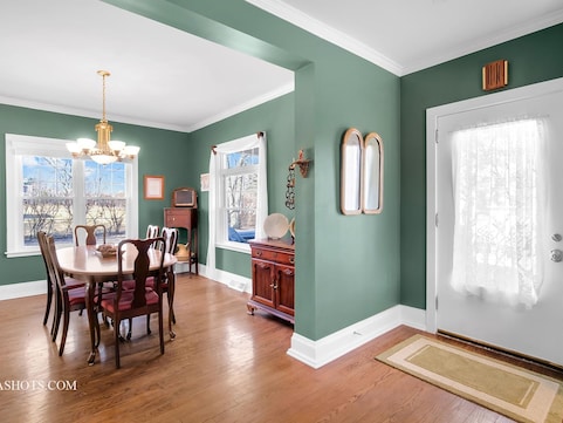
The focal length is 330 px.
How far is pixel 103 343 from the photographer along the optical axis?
2939mm

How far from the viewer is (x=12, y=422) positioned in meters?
1.83

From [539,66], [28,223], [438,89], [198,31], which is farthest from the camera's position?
[28,223]

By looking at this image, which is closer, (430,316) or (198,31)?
(198,31)

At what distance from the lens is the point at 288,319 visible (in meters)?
3.39

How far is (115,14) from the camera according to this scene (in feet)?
7.93

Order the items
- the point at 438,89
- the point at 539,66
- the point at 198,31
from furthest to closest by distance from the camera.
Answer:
the point at 438,89, the point at 539,66, the point at 198,31

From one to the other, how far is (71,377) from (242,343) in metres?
1.40

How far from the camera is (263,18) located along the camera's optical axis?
2.29m

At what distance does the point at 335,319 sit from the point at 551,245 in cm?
177

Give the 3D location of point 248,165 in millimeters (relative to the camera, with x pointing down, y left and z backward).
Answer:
(-687, 511, -4903)

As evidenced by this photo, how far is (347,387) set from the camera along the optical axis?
94.6 inches

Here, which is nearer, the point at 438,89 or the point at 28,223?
the point at 438,89

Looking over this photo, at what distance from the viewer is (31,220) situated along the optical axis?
4.47 m

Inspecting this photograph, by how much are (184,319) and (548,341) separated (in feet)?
10.8

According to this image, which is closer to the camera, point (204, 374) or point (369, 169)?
point (204, 374)

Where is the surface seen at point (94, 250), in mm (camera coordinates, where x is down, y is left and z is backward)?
(461, 2242, -3721)

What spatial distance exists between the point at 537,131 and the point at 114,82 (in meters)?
4.24

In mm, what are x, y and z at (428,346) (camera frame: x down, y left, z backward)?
(1218, -1317, -3098)

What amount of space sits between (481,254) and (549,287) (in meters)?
0.50

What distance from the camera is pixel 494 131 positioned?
9.88ft

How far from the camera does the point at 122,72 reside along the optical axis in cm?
346

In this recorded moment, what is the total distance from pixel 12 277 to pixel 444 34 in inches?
229
